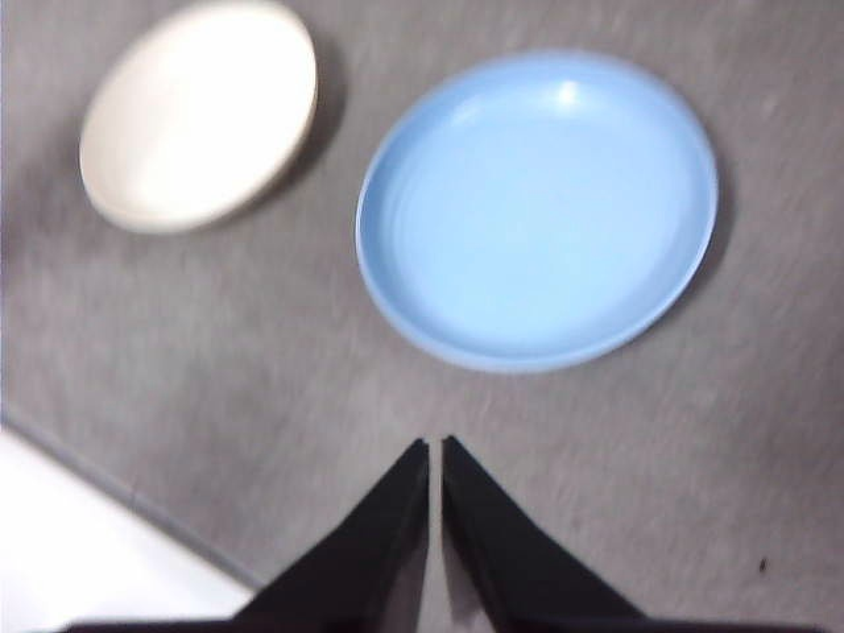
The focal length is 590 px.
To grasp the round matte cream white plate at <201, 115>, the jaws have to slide left.
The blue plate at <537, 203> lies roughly 0.258m from the fingertips.
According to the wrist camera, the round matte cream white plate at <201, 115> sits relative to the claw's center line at 0.049m up.
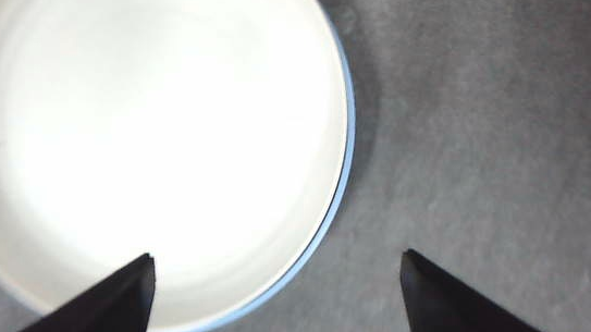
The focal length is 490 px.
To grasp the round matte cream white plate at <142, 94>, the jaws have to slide left.
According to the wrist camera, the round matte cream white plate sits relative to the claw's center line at 0.005m up.
